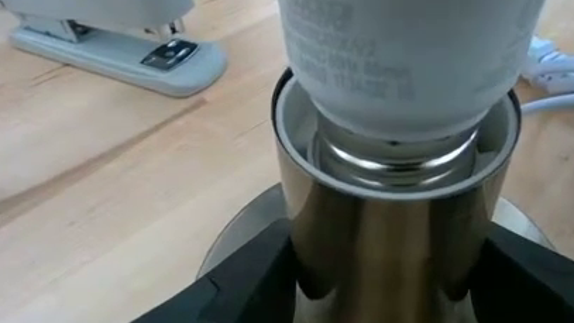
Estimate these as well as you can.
pixel (40, 178) camera range = 177 mm
farther object (pixel (463, 120) | pixel (192, 191)) = pixel (192, 191)
estimated 3D distance, the brass socket stem @ (392, 257) to pixel (192, 191) = 105 mm
sensor-to-pixel (319, 270) distance = 85 mm
